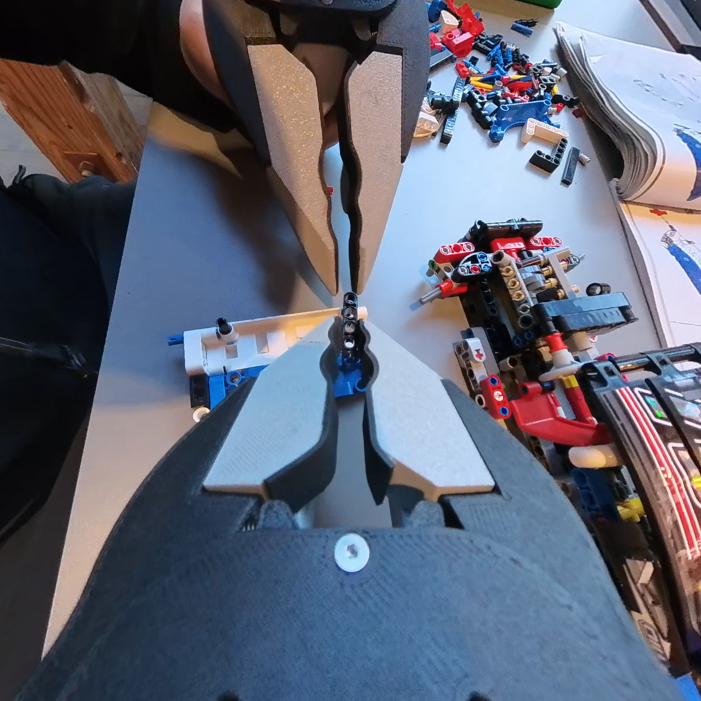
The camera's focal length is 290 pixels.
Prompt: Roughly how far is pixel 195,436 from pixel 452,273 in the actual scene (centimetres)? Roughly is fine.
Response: 16 cm.

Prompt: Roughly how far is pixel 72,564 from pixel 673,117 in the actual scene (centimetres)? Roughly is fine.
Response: 51 cm.

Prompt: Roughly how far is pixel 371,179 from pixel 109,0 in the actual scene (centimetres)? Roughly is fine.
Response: 20 cm.

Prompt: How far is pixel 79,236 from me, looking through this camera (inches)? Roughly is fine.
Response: 11 in.

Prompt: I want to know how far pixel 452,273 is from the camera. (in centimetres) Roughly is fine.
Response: 18 cm.

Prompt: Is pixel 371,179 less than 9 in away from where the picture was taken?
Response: Yes.

